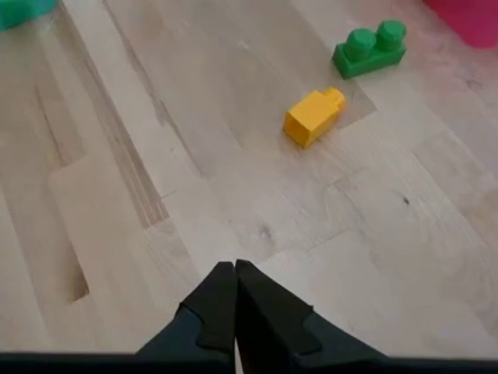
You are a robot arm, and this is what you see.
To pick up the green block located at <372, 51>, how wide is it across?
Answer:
42mm
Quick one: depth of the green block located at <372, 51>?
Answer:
372mm
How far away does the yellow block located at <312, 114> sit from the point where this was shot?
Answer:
343mm
